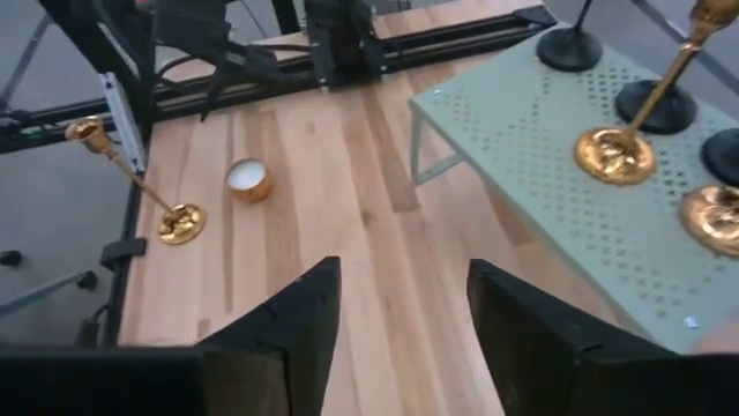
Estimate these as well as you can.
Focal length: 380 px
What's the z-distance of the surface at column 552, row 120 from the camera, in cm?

About 37.8 cm

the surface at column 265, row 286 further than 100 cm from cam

Nope

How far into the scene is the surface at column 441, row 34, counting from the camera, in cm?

About 69.4 cm

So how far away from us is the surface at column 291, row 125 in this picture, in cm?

About 62.6 cm

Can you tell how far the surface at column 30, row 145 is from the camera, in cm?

About 64.8 cm

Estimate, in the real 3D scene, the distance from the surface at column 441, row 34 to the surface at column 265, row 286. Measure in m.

About 0.546 m

